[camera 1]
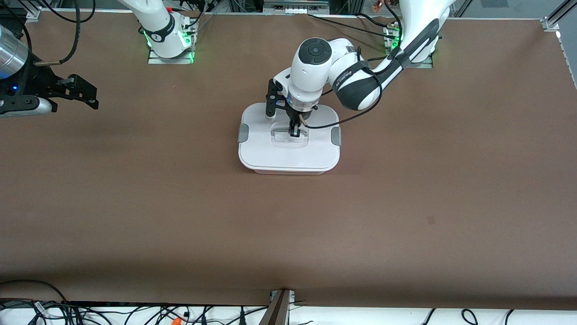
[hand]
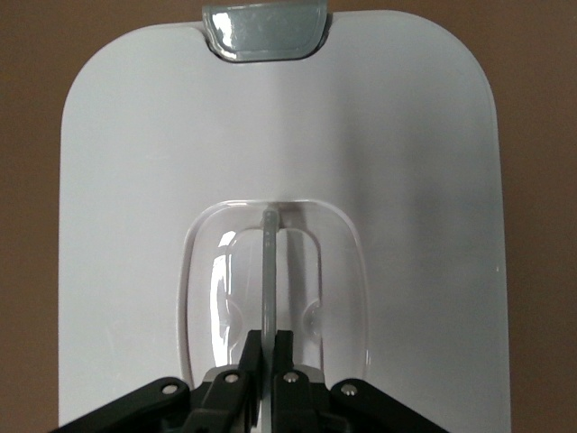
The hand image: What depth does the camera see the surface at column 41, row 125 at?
Looks like 33.9 cm.
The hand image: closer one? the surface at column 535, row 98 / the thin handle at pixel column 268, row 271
Pretty sure it's the thin handle at pixel column 268, row 271.
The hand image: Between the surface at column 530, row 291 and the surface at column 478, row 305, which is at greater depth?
Farther: the surface at column 530, row 291
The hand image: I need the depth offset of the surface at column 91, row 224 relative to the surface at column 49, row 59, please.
Looks like -9.4 cm.
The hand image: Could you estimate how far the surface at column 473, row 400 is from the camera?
It's roughly 23.0 cm from the lens.
